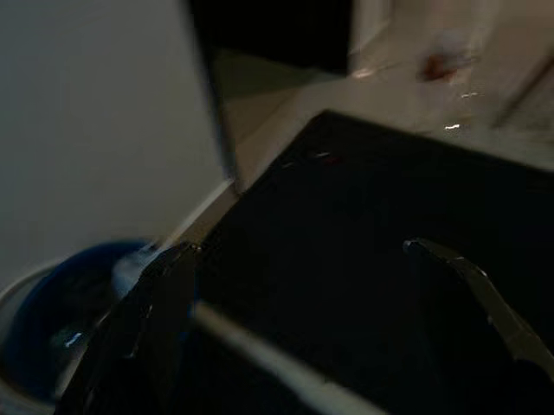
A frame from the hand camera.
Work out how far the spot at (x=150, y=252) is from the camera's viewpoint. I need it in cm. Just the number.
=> 64.4
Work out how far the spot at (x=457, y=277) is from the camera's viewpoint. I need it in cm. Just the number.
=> 8.2
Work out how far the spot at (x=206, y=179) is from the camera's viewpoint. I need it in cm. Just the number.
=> 92.4
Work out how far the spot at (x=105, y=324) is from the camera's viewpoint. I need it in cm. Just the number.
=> 7.3
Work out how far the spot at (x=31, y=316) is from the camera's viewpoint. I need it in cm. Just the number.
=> 57.1
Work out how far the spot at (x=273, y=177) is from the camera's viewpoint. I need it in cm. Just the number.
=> 109.1
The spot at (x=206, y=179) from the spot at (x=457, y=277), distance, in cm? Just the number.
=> 87.8
